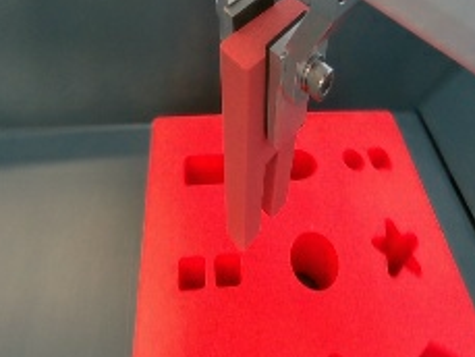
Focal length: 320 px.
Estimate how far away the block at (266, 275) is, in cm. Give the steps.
True size ≈ 22.8 cm
Endpoints: (140, 275), (459, 275)
Apparent size = 459 − 140 = 319 px
Distance = focal length × true size ÷ apparent size = 320 × 22.8 ÷ 319 = 22.9 cm
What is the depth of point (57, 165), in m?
0.316
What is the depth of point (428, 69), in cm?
37.5
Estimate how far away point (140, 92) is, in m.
0.336
